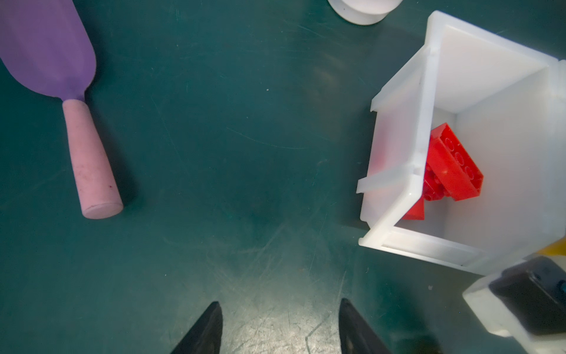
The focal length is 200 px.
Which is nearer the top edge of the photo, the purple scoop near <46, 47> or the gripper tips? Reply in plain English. The purple scoop near <46, 47> is nearer the top of the photo than the gripper tips.
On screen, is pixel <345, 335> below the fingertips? Yes.
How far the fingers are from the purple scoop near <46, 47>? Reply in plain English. roughly 0.283 m
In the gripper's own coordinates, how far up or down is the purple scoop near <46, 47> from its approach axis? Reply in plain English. The gripper should go 0.118 m up.
